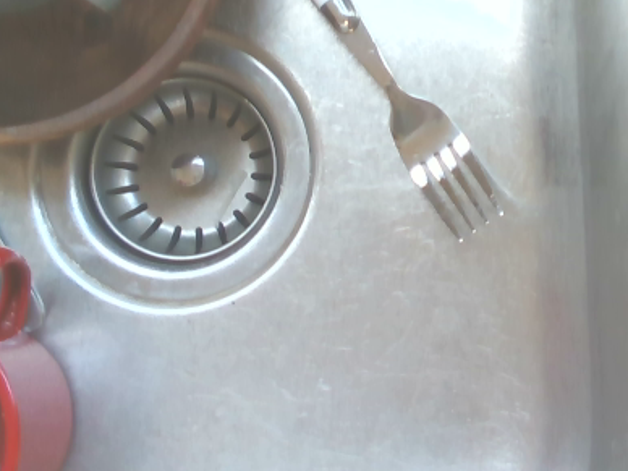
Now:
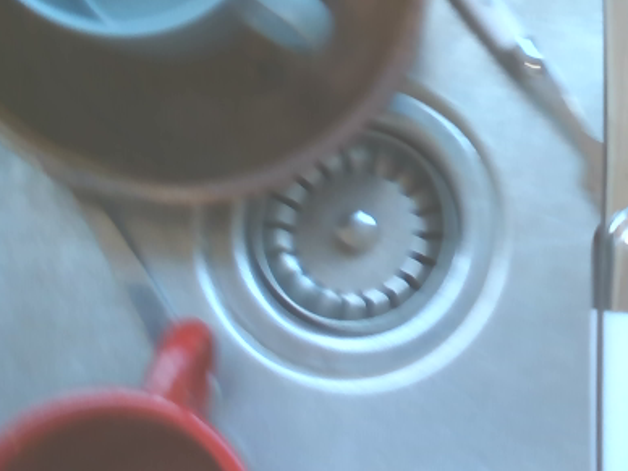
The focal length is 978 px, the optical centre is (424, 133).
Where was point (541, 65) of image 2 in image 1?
[351, 22]
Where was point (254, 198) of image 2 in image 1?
[90, 138]
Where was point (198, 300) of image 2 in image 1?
[29, 231]
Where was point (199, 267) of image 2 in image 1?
[33, 202]
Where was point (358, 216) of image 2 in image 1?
[192, 157]
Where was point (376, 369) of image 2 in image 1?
[190, 297]
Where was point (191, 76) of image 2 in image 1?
[24, 26]
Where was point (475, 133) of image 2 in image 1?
[293, 84]
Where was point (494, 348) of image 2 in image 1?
[299, 281]
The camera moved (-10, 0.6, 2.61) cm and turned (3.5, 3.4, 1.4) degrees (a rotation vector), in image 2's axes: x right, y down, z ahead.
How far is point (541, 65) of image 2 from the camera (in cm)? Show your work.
Match in image 1: (351, 22)
Lens distortion: small
Corrected for the turn = (351, 22) rotated by (-3.5, -3.4, -1.4) degrees = (291, 84)
Disparity in x = 291 - 541 = -250 px
Pixels from centre = 291 - 424 = -133 px
Depth = (focal length * move right - pixels from centre * move ahead) / disparity = (978 * (-10) - (-133) * 2.61) / (-250) = (-9780 - (-347.13)) / (-250) = -9432.87 / (-250) = 37.7 cm
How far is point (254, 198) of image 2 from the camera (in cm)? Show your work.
Match in image 1: (90, 138)
Lens distortion: small
Corrected for the turn = (90, 138) rotated by (-3.5, -3.4, -1.4) degrees = (24, 208)
Disparity in x = 24 - 254 = -230 px
Pixels from centre = 24 - 424 = -400 px
Depth = (focal length * move right - pixels from centre * move ahead) / disparity = (978 * (-10) - (-400) * 2.61) / (-230) = (-9780 - (-1044)) / (-230) = -8736 / (-230) = 38.0 cm
